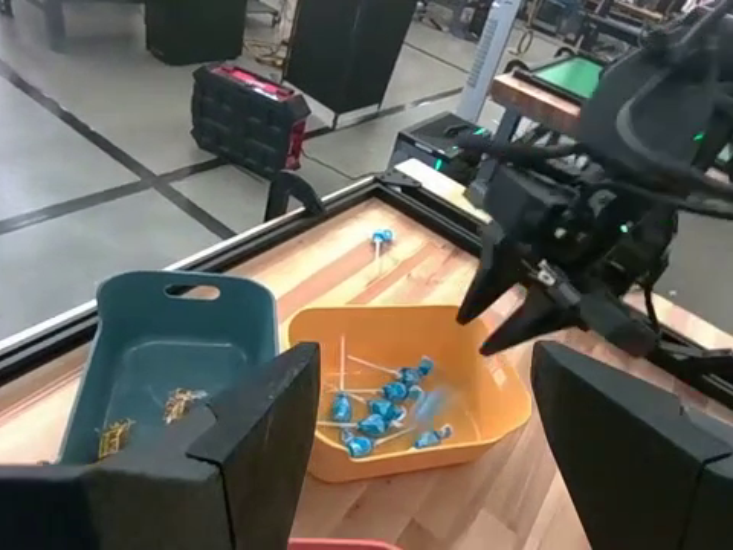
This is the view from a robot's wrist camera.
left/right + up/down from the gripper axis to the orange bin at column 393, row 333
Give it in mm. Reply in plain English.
In the gripper's own frame, pointing the fingers straight at the orange bin at column 393, row 333 calls for a shift of 6 millimetres to the left and 166 millimetres down.

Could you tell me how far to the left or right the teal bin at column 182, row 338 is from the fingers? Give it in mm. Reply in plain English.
The sideways correction needed to align the end effector with the teal bin at column 182, row 338 is 208 millimetres to the left.

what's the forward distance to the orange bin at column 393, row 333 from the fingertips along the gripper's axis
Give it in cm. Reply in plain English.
The approach depth from the fingertips to the orange bin at column 393, row 333 is about 35.4 centimetres.

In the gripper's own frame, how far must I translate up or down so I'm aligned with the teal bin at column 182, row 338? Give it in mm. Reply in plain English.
For the arm to point straight at the teal bin at column 182, row 338, its up/down shift in the gripper's frame is 159 millimetres down.

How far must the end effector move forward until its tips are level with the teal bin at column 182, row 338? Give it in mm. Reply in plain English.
Measured along the approach axis, the fingertips are short of the teal bin at column 182, row 338 by 328 millimetres.

